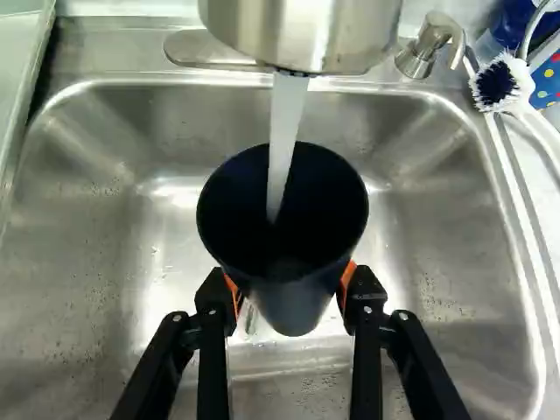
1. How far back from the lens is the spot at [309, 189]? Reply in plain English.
The image puts the spot at [309, 189] at a depth of 0.136m.
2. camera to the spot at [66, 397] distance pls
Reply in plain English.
The spot at [66, 397] has a depth from the camera of 0.225m.
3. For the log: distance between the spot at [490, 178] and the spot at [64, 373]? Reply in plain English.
The direct distance between the spot at [490, 178] and the spot at [64, 373] works out to 0.561m.
